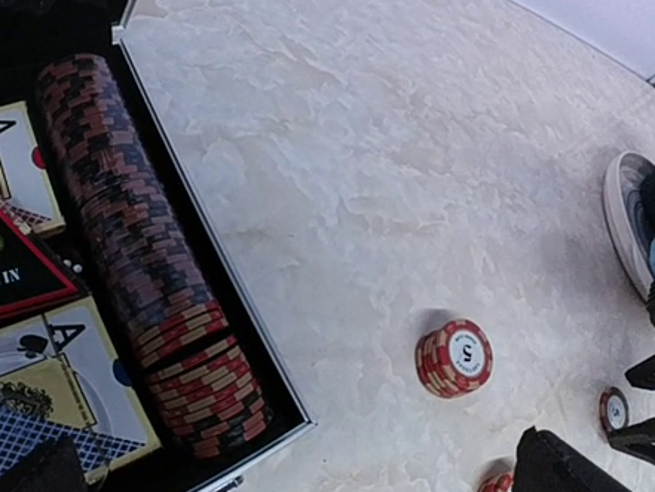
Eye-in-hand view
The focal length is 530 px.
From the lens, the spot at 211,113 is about 281 millimetres away.
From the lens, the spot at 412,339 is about 285 millimetres away.
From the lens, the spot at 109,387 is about 179 millimetres away.
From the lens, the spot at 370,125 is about 339 millimetres away.
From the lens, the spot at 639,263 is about 402 millimetres away.
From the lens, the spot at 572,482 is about 77 millimetres away.
